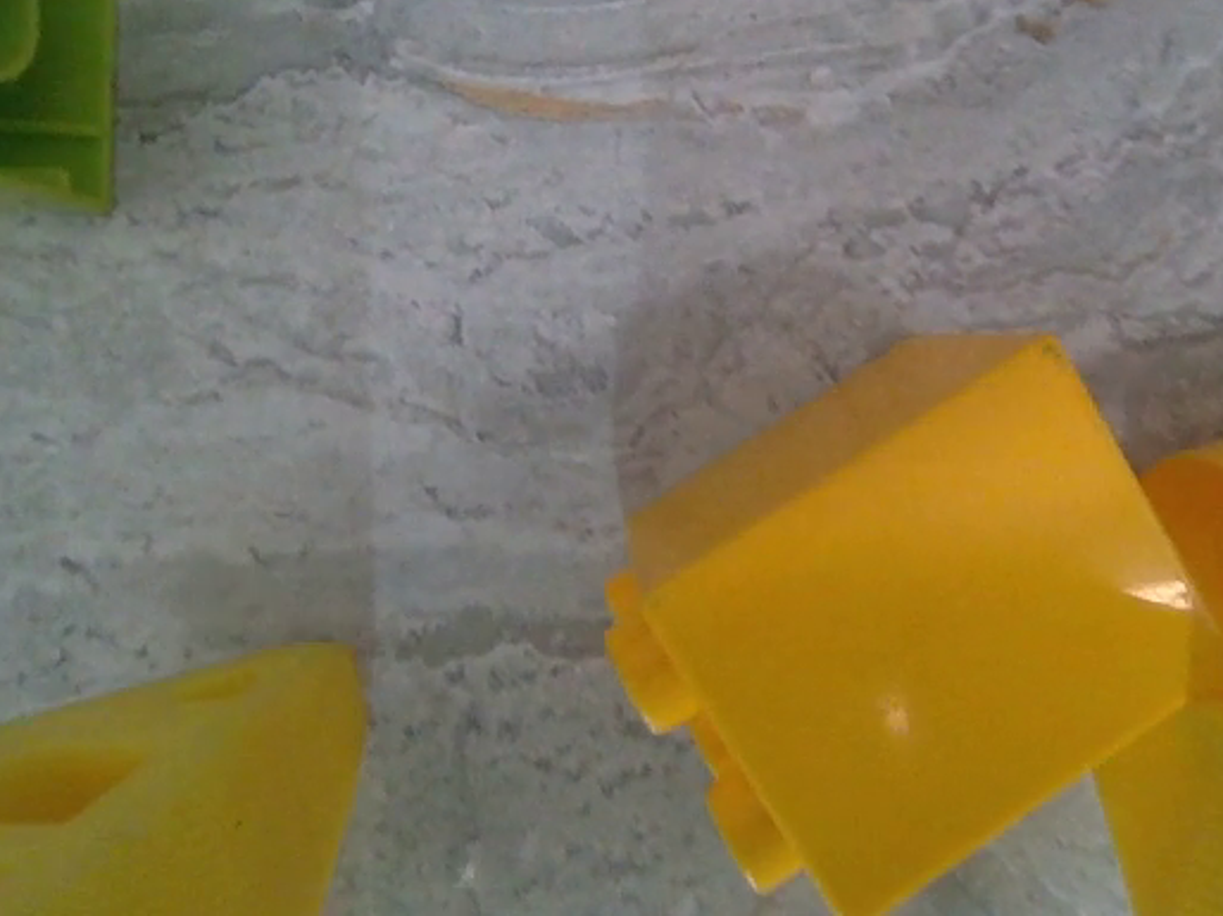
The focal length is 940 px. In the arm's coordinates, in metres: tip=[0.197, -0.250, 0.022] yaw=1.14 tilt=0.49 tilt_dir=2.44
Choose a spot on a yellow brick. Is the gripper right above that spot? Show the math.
Yellow brick: pixel (914, 655)
Where the gripper would land: (724, 697)
Error right in the picture ≈ 0.012 m
Error up in the picture ≈ 0.011 m
Picture right, in the arm's axes = (cos(yaw), sin(yaw)) = (cos(1.14), sin(1.14)) = (0.418, 0.909)
Picture up, in the arm's axes = (-sin(yaw), cos(yaw)) = (-0.909, 0.418)
Move = error right · picture right + error up · picture up = 0.012 · (0.418, 0.909) + 0.011 · (-0.909, 0.418) = (-0.005, 0.016) m
Goal = tip + move = (0.197, -0.250) + (-0.005, 0.016) = (0.192, -0.234) m
Distance to move = √((-0.005)² + 0.016²) = 0.017 m
Lined up (within 0.02 m)? 0.017 < 0.02, so yes
